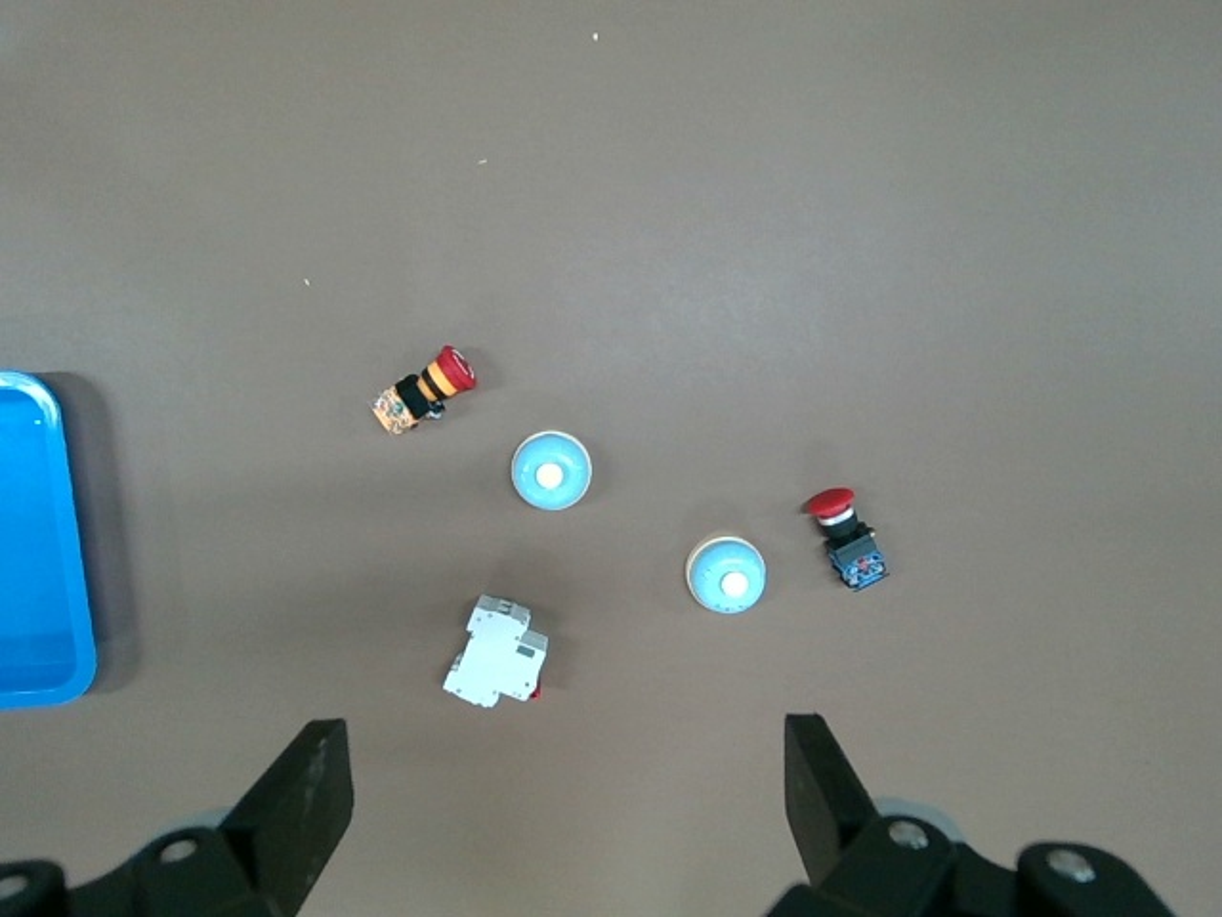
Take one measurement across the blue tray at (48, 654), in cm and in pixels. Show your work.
Physical size ≈ 24.7 cm
Edges: (47, 390), (47, 703)
Size in pixels = 703 - 390 = 313 px
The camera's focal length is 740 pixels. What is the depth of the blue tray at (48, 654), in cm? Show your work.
Distance from the camera = focal length · physical size / size in pixels = 740 · 24.7 / 313 = 58.4 cm
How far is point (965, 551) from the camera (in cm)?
61.9
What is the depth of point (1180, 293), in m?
0.598
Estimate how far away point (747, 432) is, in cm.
60.3
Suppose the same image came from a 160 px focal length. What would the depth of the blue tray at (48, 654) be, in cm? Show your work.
Distance from the camera = focal length · physical size / size in pixels = 160 · 24.7 / 313 = 12.6 cm
